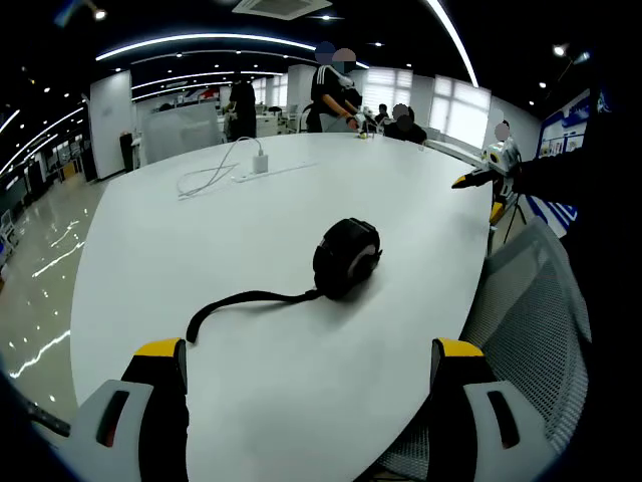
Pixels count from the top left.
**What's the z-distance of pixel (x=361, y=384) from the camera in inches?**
It's 6.8 inches away.

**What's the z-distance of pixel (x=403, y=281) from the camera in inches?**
It's 11.5 inches away.

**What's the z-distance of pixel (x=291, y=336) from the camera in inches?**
It's 8.2 inches away.

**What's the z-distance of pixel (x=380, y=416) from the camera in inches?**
It's 5.8 inches away.

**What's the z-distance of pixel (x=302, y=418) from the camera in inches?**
It's 5.7 inches away.

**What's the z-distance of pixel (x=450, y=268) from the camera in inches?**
It's 12.5 inches away.

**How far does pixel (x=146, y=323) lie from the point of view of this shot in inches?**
The camera is 7.5 inches from pixel (x=146, y=323).

